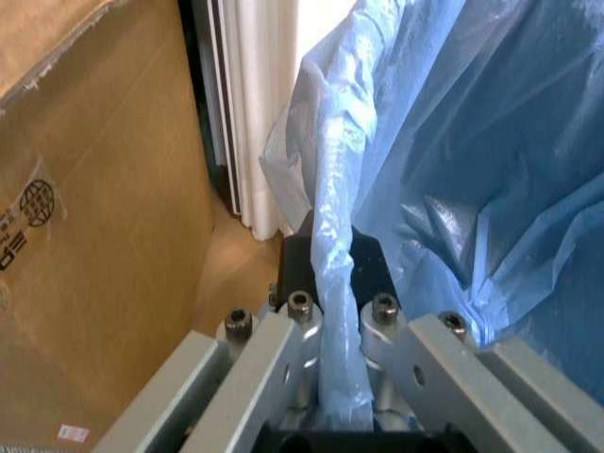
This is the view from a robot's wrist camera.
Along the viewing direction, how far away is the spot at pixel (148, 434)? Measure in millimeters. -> That's 61 millimeters.
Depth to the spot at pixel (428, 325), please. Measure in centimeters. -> It's about 8.1 centimeters away.
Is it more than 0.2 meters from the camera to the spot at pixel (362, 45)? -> No
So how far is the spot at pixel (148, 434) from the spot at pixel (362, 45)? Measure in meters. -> About 0.125 meters.
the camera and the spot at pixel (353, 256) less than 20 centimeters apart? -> Yes
